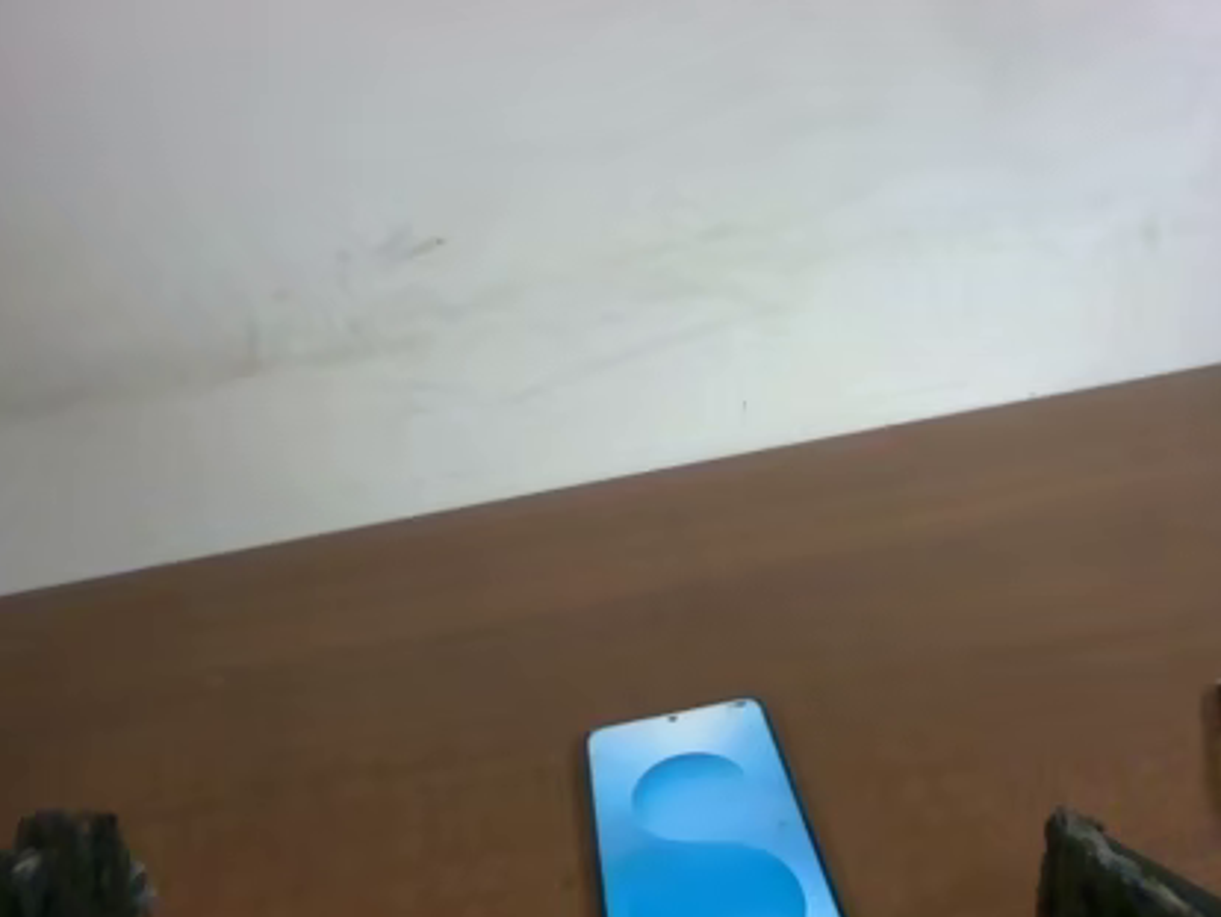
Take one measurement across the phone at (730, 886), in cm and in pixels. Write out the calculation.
Actual size ≈ 7.4 cm
Edge pixels: (601, 901), (827, 876)
Apparent size = √((827 - 601)² + (901 - 876)²) = 227 px
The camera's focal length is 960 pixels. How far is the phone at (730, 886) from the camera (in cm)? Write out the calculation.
Distance from the camera = focal length × actual size / apparent size = 960 × 7.4 / 227 = 31.3 cm
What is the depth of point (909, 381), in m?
0.625
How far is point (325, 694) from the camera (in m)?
0.467
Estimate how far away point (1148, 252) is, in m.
0.599
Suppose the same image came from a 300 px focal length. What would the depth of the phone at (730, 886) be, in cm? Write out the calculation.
Distance from the camera = focal length × actual size / apparent size = 300 × 7.4 / 227 = 9.8 cm
